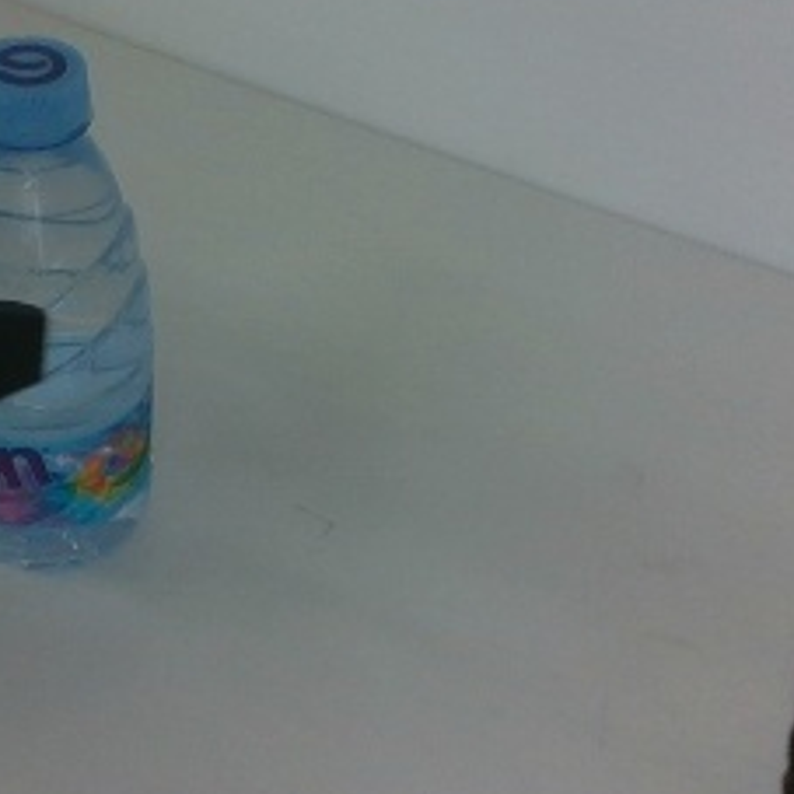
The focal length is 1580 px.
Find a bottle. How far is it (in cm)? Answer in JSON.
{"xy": [47, 456], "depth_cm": 44.1}
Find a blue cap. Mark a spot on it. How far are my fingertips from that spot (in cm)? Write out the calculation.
Where the fingertips would meet: pixel (332, 721), depth ≈ 11.9 cm
Blue cap: pixel (22, 71), depth ≈ 38.5 cm
Forward = object depth - fingertip depth = 38.5 - 11.9 = 26.6 cm
Right of the fingertips ≈ -6.1 cm
Down from the fingertips ≈ -8.7 cm
Distance = √(forward² + right² + down²) = √(26.6² + (-6.1)² + (-8.7)²) = 28.6 cm
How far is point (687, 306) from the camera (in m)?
0.59
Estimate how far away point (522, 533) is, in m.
0.51
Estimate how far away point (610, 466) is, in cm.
53.0
